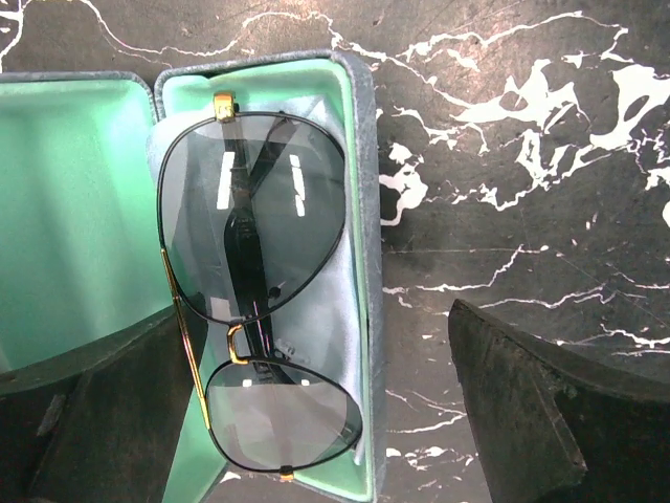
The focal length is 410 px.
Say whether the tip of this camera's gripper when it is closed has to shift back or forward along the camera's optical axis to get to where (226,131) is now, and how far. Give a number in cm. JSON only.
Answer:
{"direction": "back", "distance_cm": 2.3}

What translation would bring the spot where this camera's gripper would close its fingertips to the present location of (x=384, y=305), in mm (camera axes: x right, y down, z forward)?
(26, 2, 21)

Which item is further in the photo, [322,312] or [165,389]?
[322,312]

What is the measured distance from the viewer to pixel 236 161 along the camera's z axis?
12.8cm

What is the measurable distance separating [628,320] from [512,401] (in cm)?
11.7

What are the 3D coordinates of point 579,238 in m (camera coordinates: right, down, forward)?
(0.099, -0.006, 0.159)

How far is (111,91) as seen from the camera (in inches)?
4.94

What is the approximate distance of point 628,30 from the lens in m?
0.13

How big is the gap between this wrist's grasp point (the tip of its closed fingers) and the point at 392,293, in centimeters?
3.4

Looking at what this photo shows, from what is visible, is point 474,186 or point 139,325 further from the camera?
point 474,186

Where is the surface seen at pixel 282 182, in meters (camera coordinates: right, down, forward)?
(-0.014, -0.023, 0.130)

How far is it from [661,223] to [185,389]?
0.18m

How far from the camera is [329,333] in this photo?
0.15 meters

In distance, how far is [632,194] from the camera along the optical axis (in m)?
0.15

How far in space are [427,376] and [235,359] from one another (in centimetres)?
9.1

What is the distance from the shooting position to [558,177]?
15.0 centimetres

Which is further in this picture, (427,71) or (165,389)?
(427,71)

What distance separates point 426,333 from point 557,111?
0.10 m

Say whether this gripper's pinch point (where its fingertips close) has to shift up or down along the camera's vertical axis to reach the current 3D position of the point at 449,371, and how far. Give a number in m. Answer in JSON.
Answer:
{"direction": "down", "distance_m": 0.034}

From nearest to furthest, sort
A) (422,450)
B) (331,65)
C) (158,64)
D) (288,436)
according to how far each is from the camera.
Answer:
1. (331,65)
2. (158,64)
3. (288,436)
4. (422,450)

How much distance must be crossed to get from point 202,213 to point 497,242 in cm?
11.0

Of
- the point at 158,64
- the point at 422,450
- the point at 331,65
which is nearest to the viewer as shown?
the point at 331,65

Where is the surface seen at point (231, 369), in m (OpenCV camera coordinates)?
(-0.033, 0.040, 0.143)

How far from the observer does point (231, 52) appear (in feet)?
0.43

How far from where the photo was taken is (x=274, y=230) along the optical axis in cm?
13.4

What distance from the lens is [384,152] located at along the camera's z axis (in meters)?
0.15

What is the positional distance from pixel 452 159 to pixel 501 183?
2.1 cm
